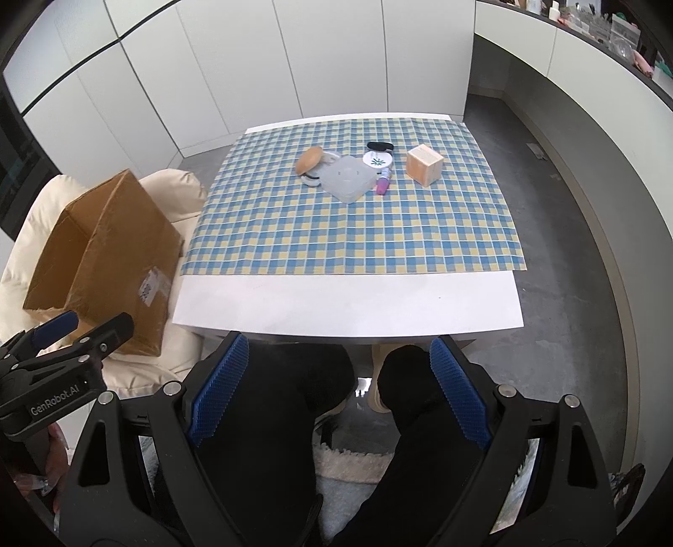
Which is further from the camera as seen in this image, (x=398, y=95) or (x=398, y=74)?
(x=398, y=95)

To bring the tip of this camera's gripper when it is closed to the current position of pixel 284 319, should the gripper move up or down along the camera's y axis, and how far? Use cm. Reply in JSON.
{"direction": "down", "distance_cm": 3.3}

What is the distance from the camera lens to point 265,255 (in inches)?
15.93

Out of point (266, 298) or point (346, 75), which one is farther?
point (346, 75)

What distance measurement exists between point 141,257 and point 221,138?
132.5 centimetres

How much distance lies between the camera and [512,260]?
0.342 m

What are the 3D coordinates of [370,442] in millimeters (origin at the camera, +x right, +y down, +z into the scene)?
(98, 493, 621)

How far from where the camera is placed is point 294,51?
90.7cm

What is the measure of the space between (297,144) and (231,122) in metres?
1.071

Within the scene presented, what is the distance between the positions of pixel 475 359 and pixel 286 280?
64.6cm

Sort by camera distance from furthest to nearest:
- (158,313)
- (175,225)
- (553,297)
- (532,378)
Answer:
1. (553,297)
2. (532,378)
3. (175,225)
4. (158,313)

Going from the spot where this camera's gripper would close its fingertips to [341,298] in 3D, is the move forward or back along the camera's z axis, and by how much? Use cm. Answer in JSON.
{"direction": "forward", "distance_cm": 22.5}

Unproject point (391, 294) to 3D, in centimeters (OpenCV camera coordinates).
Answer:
(7.5, 3.5, 34.8)

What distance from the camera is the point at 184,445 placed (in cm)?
4.9

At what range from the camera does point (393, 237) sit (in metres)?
0.389

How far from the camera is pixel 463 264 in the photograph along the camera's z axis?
35.1cm

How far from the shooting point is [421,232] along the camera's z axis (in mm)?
386

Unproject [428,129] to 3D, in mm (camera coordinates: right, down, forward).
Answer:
(214, -319, 514)

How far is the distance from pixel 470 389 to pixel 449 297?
0.925ft

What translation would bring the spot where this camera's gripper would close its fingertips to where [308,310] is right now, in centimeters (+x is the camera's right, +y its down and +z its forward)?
(-3.8, 2.1, 22.3)

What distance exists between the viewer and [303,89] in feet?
3.634

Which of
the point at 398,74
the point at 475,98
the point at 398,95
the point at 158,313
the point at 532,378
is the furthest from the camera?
the point at 475,98

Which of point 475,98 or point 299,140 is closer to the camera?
point 299,140

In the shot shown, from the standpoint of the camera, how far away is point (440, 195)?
1.371 feet

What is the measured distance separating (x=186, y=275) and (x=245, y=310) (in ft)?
0.492

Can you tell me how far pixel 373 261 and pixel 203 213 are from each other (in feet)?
1.171

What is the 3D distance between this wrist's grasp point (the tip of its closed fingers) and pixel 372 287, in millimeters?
233
